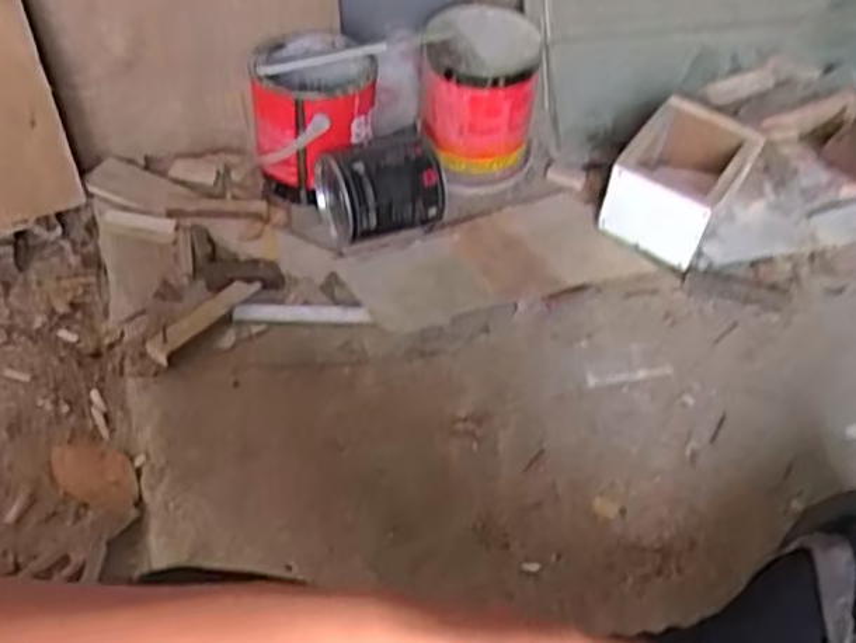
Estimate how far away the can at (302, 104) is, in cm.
110.4
